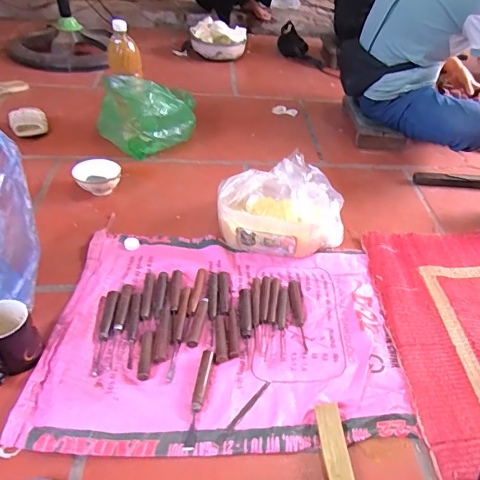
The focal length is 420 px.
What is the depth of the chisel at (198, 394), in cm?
69.0
